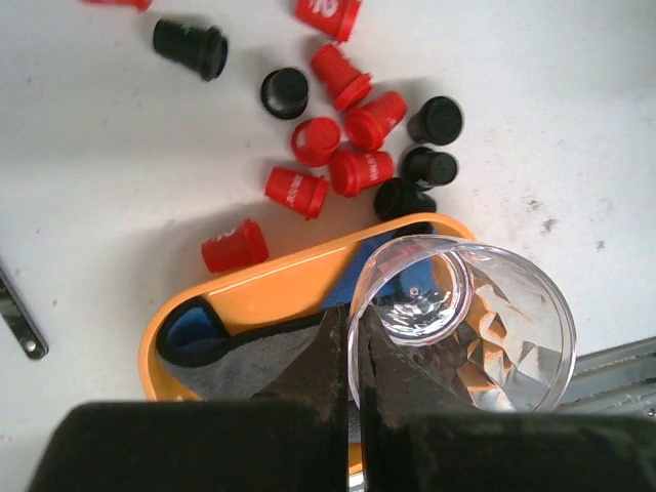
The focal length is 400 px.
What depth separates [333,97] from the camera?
298mm

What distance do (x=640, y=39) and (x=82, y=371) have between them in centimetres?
56.8

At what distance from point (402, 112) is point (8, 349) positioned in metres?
0.34

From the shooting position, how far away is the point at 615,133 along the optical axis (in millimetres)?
386

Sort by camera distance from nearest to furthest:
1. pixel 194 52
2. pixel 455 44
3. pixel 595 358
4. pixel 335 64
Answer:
pixel 194 52, pixel 335 64, pixel 455 44, pixel 595 358

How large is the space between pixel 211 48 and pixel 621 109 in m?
0.38

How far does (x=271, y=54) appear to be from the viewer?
0.30m

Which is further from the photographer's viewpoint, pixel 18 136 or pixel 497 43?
pixel 497 43

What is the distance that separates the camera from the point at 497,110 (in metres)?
0.35

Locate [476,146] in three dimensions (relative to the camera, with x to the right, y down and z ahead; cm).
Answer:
(12.9, -8.9, 35.2)

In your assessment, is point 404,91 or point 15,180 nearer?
point 15,180

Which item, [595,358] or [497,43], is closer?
[497,43]

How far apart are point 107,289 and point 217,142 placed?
13.6cm

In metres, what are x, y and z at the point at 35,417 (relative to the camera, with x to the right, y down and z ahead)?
(-0.217, 0.126, 0.293)

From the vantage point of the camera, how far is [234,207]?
0.31m

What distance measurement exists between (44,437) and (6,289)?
0.12m

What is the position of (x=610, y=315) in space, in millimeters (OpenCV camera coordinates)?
(288, 69, 407)

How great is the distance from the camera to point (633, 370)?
420 mm

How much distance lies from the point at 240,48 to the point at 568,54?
0.29 m

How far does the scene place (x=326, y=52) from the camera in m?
0.29

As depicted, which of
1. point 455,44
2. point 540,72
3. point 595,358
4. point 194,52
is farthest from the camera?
point 595,358

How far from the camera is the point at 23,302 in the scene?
28.3 cm

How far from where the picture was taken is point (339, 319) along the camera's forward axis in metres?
0.12
